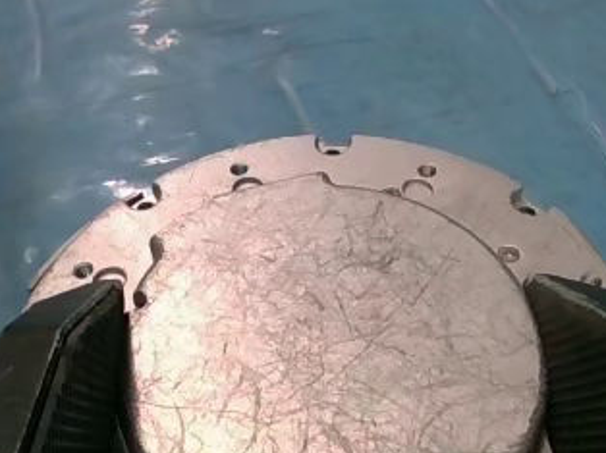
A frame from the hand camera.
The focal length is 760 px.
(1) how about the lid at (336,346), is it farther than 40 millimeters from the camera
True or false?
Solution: true
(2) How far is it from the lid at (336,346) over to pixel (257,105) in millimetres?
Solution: 121 millimeters
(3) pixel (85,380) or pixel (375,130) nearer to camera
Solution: pixel (85,380)
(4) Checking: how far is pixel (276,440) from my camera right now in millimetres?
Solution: 88 millimeters
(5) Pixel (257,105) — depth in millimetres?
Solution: 207 millimeters
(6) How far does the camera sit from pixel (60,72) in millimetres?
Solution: 221 millimeters
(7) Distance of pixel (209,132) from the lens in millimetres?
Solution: 199 millimeters
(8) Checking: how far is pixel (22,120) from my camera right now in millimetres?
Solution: 204 millimeters
